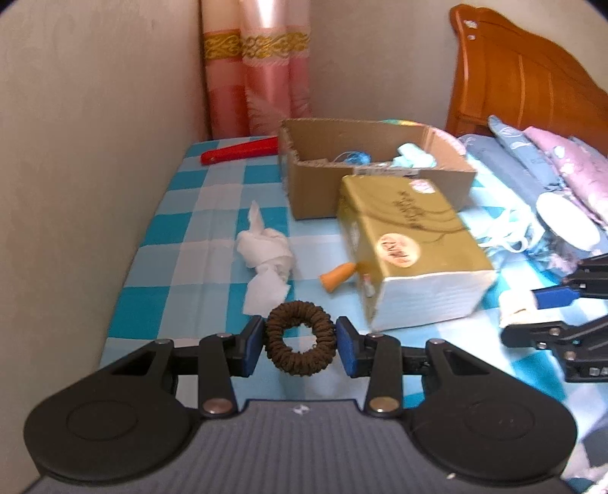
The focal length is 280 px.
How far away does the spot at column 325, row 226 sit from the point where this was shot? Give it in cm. Close to 30 cm.
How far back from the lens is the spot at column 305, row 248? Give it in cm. Roughly 27 cm from the viewpoint.
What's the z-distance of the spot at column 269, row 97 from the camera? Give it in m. I'd say 0.49 m.
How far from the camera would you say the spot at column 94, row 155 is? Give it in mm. I'd say 182 mm.
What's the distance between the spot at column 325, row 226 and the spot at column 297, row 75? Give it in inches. They're about 18 in apart.
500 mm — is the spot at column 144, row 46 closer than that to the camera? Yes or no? Yes.
